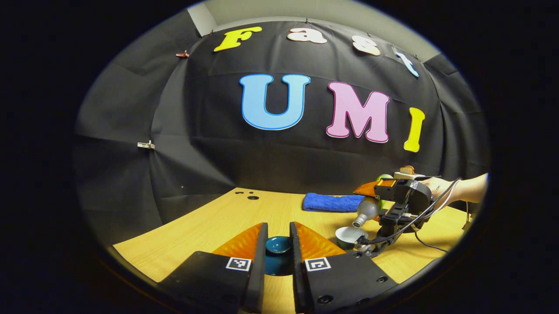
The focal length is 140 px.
Question: Let me know how far beyond the teal teacup lid located at (278, 245) the wooden table located at (279, 209) sits along the viewing direction.
(1) 39cm
(2) 151cm
(3) 20cm
(4) 77cm
Answer: (1) 39cm

Question: Estimate depth: pixel (287, 63).
(1) 27cm
(2) 56cm
Answer: (2) 56cm

Question: Does the gap between the lens and pixel (229, 115) exceed 110cm?
(1) No
(2) Yes
Answer: (1) No

Question: depth of pixel (197, 162)
(1) 35cm
(2) 62cm
Answer: (2) 62cm

Question: Estimate depth: pixel (321, 178).
(1) 66cm
(2) 38cm
(3) 22cm
Answer: (1) 66cm

Question: Can you tell how far pixel (343, 95) is from the camera?
(1) 13cm
(2) 57cm
(3) 21cm
(4) 35cm
Answer: (2) 57cm

Question: Find the distance between pixel (231, 168) and the camera.
(1) 41cm
(2) 15cm
(3) 25cm
(4) 68cm
Answer: (4) 68cm

Question: How far off is pixel (198, 91) from whoever took this picture?
(1) 24cm
(2) 36cm
(3) 55cm
(4) 16cm
Answer: (3) 55cm

